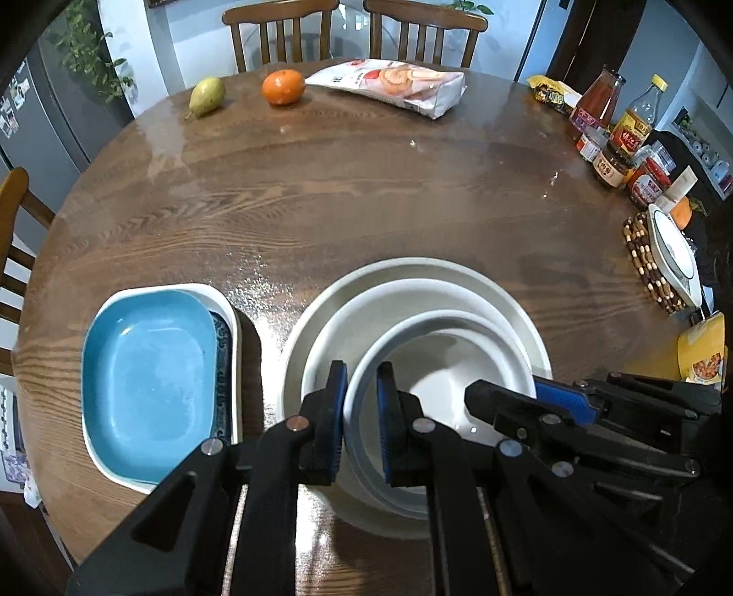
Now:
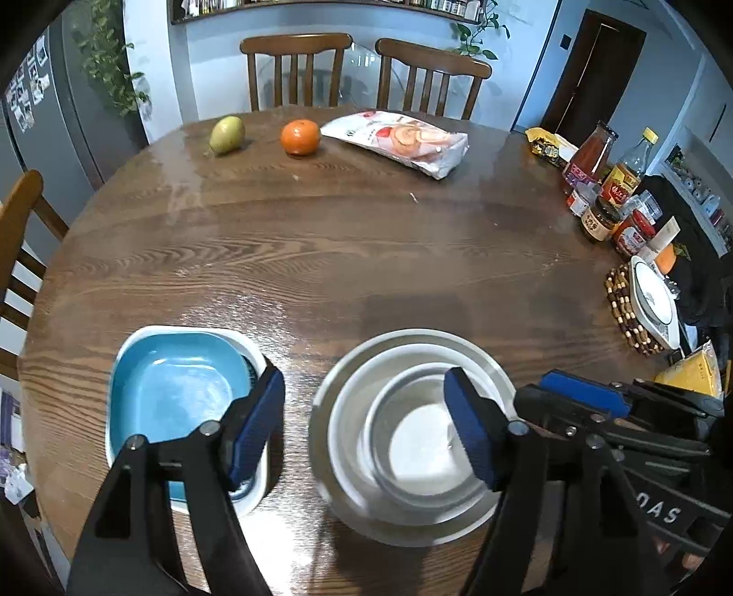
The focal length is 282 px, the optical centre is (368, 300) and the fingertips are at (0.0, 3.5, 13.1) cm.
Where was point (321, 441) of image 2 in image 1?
[294, 403]
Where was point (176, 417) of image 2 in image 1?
[148, 388]
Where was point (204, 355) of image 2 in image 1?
[172, 317]
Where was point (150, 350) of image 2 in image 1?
[119, 318]
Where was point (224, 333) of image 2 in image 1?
[193, 287]
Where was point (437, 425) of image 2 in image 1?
[447, 389]
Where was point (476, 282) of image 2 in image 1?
[482, 222]
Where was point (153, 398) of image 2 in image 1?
[123, 371]
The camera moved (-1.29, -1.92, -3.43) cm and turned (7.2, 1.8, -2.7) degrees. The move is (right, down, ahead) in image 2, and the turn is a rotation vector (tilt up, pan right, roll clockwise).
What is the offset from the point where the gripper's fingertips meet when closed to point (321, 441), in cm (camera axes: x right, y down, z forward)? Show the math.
In image 1: (294, 403)
Lens distortion: noticeable, but triangulation still works here
Corrected for the turn = (294, 403) rotated by (-7.2, -1.8, 2.7) degrees = (274, 442)
Disparity in x = 274 - 321 = -47 px
Pixels from centre = 274 - 368 = -94 px
Depth = (focal length × move right - pixels from centre × move ahead) / disparity = (282 × (-1.29) - (-94) × (-3.43)) / (-47) = (-363.78 - 322.42) / (-47) = -686.2 / (-47) = 14.6 cm
Right of the camera ≈ -2.7 cm
Down from the camera ≈ 8.1 cm
From the fingertips = (right, down, depth) - fingertips = (-2.7, 8.1, 14.6) - (0.0, 3.5, 13.1) = (-2.7, 4.6, 1.5) cm
Between the fingers? no
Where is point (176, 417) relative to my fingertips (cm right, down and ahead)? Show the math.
In image 1: (148, 388)
Lens distortion: too large to triangulate
Depth by eye ≈ 16.8 cm
Right of the camera ≈ -15.0 cm
Down from the camera ≈ 9.1 cm
From the fingertips = (right, down, depth) - fingertips = (-15.0, 9.1, 16.8) - (0.0, 3.5, 13.1) = (-15.0, 5.6, 3.7) cm
Between the fingers? no
